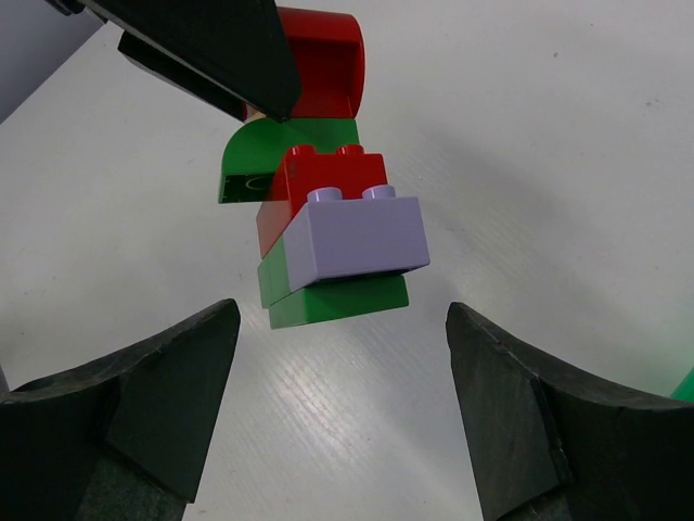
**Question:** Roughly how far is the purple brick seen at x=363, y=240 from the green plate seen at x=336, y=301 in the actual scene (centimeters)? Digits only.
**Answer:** 2.0

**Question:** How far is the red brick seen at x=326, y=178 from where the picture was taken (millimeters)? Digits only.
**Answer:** 124

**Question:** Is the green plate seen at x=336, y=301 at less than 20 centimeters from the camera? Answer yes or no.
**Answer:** Yes

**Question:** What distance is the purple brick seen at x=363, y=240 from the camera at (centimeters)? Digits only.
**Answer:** 10.8

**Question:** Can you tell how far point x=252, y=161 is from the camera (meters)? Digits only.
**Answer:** 0.134

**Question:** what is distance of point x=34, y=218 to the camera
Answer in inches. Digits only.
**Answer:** 18.3

